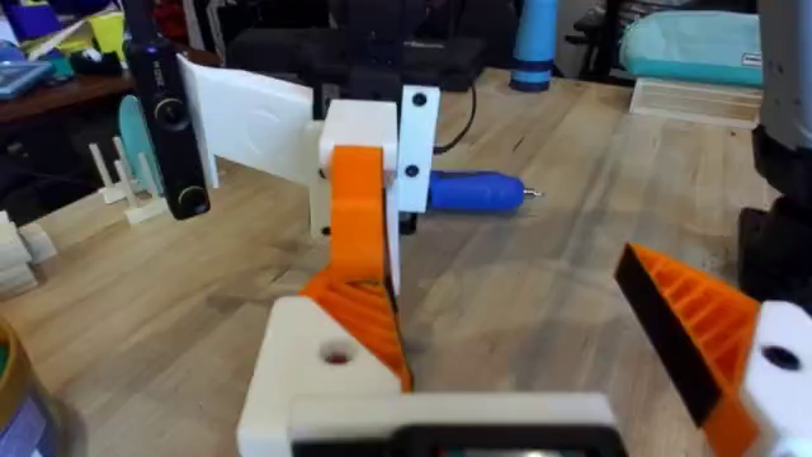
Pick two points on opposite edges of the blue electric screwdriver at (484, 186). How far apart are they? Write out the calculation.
True size ~ 4.3 cm
Endpoints: (484, 172), (484, 211)
Apparent size = 211 - 172 = 39 px
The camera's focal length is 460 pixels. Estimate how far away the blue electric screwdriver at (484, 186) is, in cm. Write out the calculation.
Depth = focal length * true size / apparent size = 460 * 4.3 / 39 = 50.7 cm
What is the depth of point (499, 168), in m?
0.616
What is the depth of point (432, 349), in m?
0.368
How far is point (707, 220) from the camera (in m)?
0.509
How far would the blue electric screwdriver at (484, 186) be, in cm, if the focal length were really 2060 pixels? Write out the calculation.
Depth = focal length * true size / apparent size = 2060 * 4.3 / 39 = 227.1 cm
